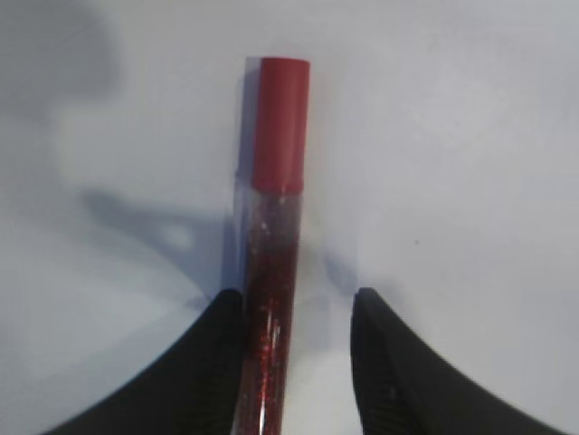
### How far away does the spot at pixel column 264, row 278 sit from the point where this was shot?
Its depth is about 11.2 cm.

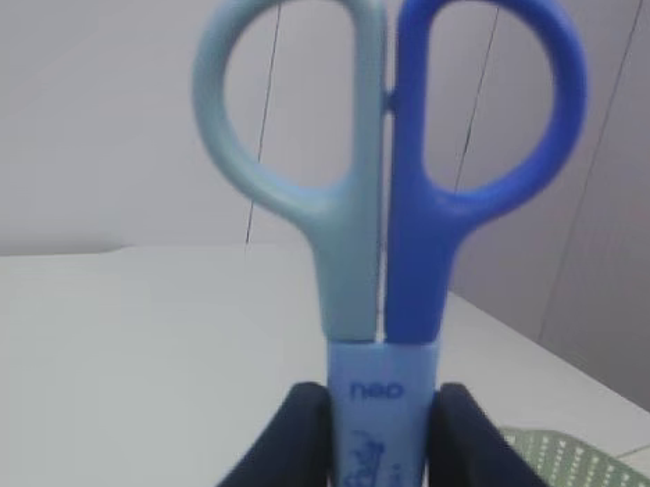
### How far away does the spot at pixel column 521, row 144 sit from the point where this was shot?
Its depth is about 121.1 cm.

